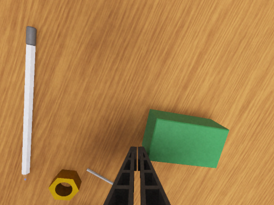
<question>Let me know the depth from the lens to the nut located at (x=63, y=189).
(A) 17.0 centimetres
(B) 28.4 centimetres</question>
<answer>A</answer>
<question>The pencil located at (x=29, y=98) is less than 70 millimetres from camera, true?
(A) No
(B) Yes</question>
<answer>A</answer>
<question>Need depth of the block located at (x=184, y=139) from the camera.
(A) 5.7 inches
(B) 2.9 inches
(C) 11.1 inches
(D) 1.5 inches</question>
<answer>A</answer>
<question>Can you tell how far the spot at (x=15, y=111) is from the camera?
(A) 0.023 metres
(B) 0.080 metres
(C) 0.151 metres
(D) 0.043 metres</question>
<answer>C</answer>
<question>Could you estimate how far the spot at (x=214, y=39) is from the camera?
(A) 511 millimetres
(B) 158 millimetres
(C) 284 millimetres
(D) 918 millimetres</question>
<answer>B</answer>
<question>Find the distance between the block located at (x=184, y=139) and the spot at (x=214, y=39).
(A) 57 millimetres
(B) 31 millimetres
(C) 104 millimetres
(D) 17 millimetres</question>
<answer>C</answer>
